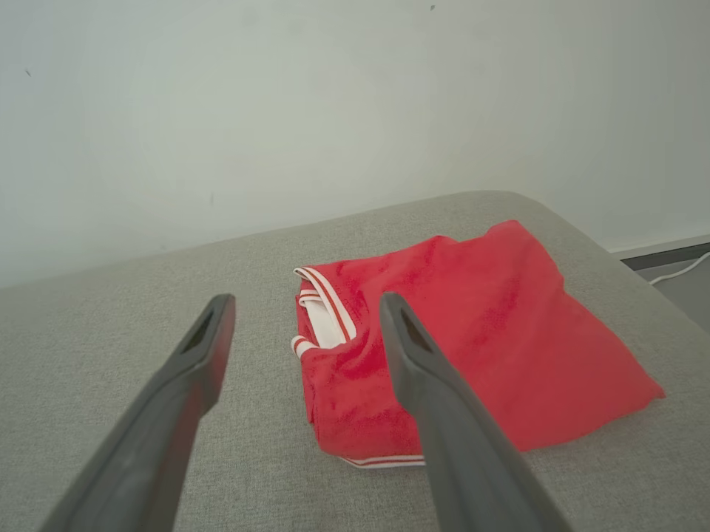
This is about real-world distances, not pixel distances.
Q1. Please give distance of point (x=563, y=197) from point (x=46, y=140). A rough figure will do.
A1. About 848 mm.

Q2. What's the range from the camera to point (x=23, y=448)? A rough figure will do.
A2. About 223 mm.

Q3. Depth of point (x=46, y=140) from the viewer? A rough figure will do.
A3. About 484 mm.

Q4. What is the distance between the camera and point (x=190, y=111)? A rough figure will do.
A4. About 495 mm.

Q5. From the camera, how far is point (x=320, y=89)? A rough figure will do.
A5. About 507 mm.

